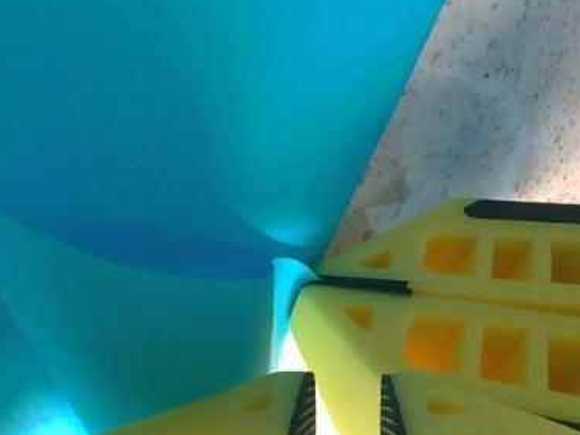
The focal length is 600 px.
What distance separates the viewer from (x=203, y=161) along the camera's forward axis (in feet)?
0.307

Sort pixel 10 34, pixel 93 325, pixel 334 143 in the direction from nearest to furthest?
1. pixel 10 34
2. pixel 93 325
3. pixel 334 143

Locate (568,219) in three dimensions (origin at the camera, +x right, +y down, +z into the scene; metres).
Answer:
(0.056, 0.000, 0.118)

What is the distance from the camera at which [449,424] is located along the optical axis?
71mm

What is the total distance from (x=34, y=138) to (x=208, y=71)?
26 mm

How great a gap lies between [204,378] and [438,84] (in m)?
0.078

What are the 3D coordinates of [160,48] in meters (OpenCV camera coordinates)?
(-0.017, -0.022, 0.080)

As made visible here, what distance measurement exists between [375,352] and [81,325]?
0.048 meters

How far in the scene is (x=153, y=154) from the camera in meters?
0.087

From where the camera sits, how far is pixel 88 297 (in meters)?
0.090

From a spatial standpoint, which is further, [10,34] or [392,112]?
[392,112]

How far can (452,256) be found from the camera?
0.123 meters

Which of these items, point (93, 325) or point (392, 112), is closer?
point (93, 325)

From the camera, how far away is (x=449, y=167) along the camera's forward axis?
150mm

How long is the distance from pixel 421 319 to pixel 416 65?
52mm

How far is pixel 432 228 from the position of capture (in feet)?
0.401

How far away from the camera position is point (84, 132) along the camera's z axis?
0.256 feet

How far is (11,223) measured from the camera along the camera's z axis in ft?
0.252

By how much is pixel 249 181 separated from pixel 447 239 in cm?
4.4

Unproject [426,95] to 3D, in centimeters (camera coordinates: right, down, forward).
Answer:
(3.0, -2.7, 12.9)

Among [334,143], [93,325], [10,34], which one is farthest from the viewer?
[334,143]

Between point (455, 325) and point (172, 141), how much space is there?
0.059 meters

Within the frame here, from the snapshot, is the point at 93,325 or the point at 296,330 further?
the point at 296,330
